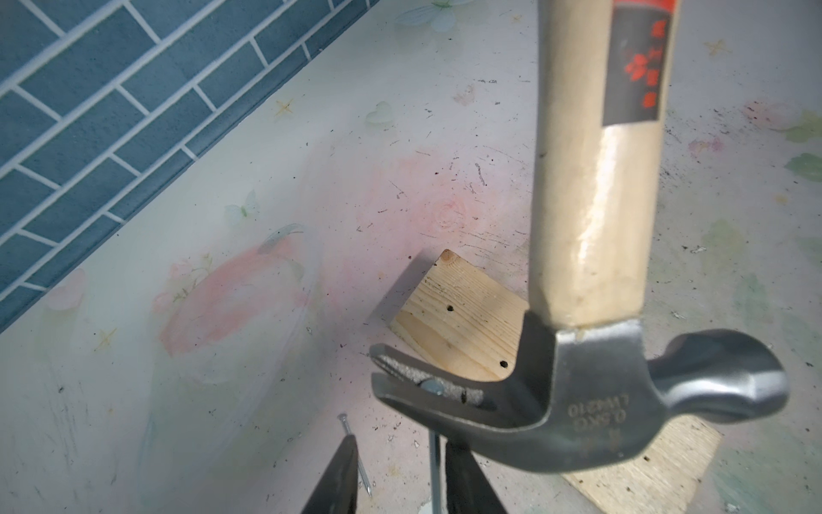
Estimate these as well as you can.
[request] How far is the handle @ <606, 43> from the end of the gripper fingers? (in centimetres)
[reply] 11.2 centimeters
[request] how far ahead along the gripper direction is the pale wooden block @ <463, 339>
(in centimetres)
[reply] 10.6 centimeters
[request] Hey, is the hand aimed at the pale wooden block @ <463, 339> to within about 4 centimeters? Write 1 for yes and 0 for no.
[reply] 0
